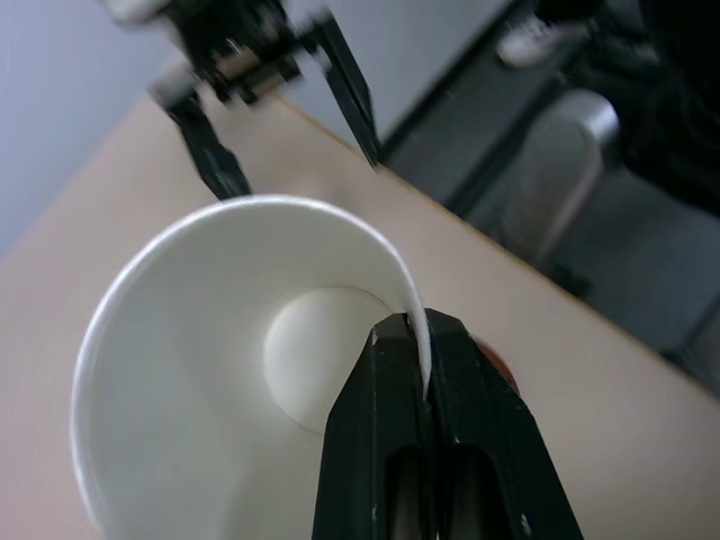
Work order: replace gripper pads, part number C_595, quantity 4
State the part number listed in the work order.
C_595
Tell me the distance from the viewpoint to the point at <361, 371>. In centimetres, please. Return JSON.
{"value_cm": 7.1}
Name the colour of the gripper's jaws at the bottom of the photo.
The gripper's jaws are black.
For this image, determine the depth of the held cup @ <260, 371>. In centimetres, please. Return JSON.
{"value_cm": 14.0}
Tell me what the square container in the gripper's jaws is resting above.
It's round, not square; a table is below
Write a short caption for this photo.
Gripper grasping a cup's rim
